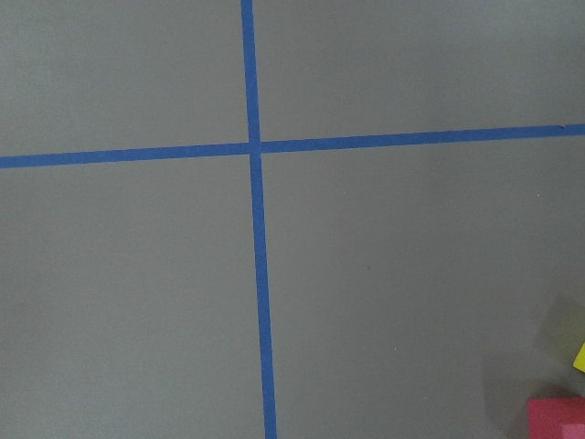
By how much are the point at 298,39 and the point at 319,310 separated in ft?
0.77

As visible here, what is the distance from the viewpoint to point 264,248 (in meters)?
0.37

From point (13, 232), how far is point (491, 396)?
436 millimetres

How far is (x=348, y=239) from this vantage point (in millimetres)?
366

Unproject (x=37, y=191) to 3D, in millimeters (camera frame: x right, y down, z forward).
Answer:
(-221, -26, 368)

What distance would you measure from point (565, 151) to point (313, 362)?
0.28 m

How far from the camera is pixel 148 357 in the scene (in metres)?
0.36

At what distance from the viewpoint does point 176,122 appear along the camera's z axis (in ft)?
1.21

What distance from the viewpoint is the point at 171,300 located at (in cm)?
36.6

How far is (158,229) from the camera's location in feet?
1.20

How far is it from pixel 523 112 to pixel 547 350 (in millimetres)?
207

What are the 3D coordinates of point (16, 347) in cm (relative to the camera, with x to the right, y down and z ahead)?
(-23.9, 10.9, 36.5)

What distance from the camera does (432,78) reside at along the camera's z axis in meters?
0.37

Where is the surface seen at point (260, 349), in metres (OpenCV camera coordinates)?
(-0.027, 0.110, 0.365)

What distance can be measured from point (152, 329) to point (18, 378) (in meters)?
0.12

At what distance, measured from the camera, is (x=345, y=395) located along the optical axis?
0.36 m

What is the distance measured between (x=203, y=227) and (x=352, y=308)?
0.15 meters

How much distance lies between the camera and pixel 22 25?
37.0 centimetres
